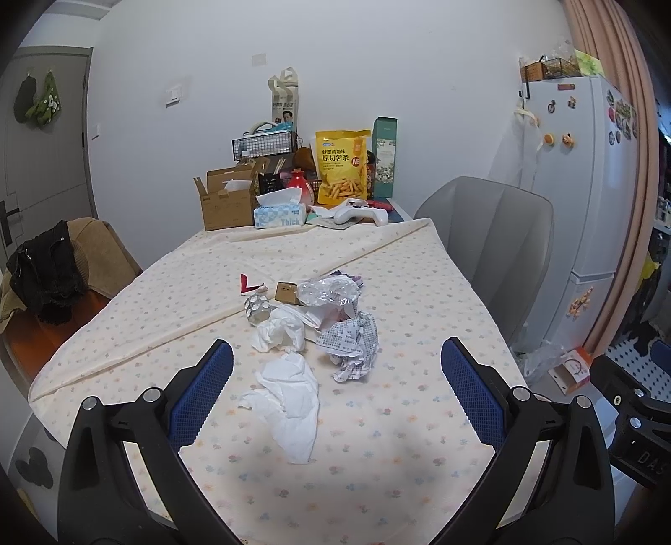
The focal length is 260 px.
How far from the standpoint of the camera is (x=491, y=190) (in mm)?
678

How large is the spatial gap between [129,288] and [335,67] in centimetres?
113.1

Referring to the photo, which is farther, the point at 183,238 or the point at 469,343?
the point at 183,238

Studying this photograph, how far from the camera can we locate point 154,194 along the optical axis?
1146 mm

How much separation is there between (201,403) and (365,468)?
167 mm

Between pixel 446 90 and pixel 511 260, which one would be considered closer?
pixel 511 260

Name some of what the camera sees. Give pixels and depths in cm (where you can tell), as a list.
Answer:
- crumpled printed paper [349,342]: 25.4 cm
- flattened white tissue [289,398]: 21.2 cm
- small foil ball [258,310]: 32.7 cm
- clear plastic wrapper [329,291]
- balled tissue [279,333]: 27.4 cm
- red scrap [244,287]: 41.4 cm

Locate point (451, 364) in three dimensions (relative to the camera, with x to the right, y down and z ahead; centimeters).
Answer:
(5.0, 4.1, 9.8)

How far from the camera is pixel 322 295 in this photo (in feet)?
0.98

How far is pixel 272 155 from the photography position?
0.96 metres

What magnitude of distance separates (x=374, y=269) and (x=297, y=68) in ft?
3.32

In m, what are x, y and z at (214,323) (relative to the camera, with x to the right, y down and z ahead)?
(-0.177, 0.080, 0.342)

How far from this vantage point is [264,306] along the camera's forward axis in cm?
32.5

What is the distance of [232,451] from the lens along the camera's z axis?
17.5 cm

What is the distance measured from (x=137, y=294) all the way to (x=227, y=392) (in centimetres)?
32.8

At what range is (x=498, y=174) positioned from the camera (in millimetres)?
1051

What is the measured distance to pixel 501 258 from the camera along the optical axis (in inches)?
24.29
